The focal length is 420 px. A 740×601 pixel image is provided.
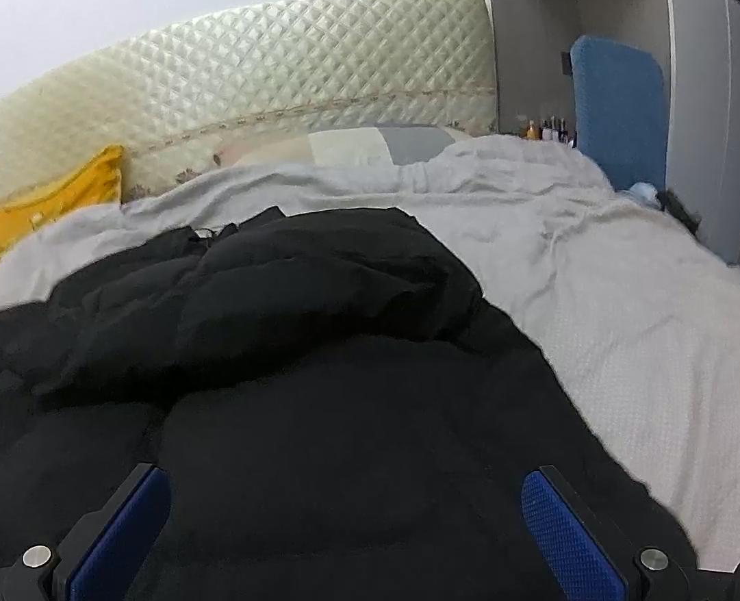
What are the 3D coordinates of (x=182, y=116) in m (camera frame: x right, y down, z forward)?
(-0.531, -0.553, 1.062)

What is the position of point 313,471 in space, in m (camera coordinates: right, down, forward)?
(-0.030, 0.093, 0.216)

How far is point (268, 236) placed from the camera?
1.179 feet

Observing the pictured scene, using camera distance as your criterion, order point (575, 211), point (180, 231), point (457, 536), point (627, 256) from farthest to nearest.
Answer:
point (575, 211) > point (180, 231) > point (627, 256) > point (457, 536)

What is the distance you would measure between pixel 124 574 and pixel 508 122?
4.945 feet

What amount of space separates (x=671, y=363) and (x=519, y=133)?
1.192m

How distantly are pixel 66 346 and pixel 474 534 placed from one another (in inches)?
13.30

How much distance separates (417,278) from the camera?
0.345 m

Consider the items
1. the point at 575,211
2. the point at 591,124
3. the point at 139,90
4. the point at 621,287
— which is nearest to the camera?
the point at 621,287

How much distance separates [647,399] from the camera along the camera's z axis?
292mm

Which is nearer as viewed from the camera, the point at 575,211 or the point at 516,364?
the point at 516,364

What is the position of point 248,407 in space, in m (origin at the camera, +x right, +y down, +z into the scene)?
(-0.080, 0.070, 0.265)

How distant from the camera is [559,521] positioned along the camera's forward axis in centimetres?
8.4

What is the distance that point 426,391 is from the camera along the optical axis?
0.287 m

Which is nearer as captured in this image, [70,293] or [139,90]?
[70,293]

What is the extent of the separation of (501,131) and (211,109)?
0.929 meters

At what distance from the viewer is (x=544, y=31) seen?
3.804 ft

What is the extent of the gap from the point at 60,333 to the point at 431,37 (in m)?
1.241

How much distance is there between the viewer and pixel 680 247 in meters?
0.541

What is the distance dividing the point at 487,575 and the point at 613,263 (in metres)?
0.470

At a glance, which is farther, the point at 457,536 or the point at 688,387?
the point at 688,387

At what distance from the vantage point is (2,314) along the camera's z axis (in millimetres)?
411

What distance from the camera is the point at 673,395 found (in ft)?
0.957
